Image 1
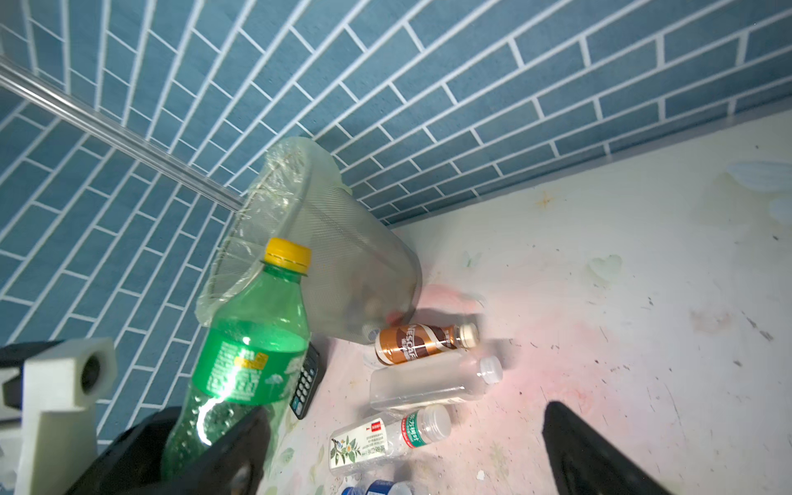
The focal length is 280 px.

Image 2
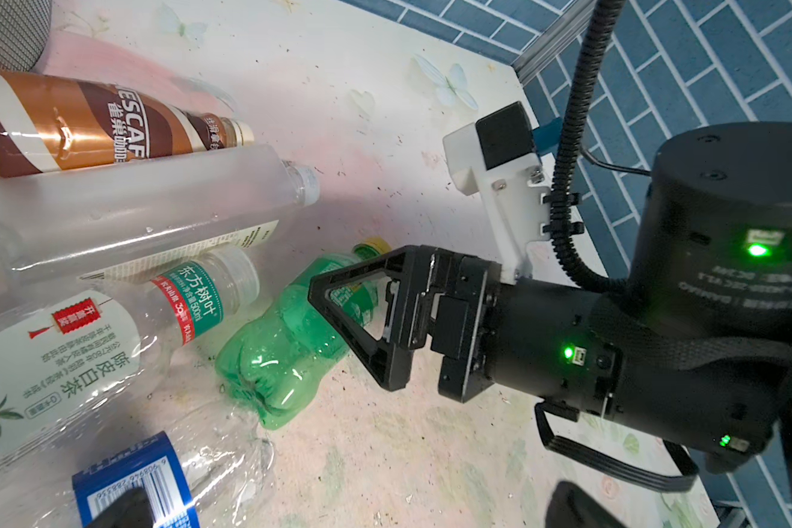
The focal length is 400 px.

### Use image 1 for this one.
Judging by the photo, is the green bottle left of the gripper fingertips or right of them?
left

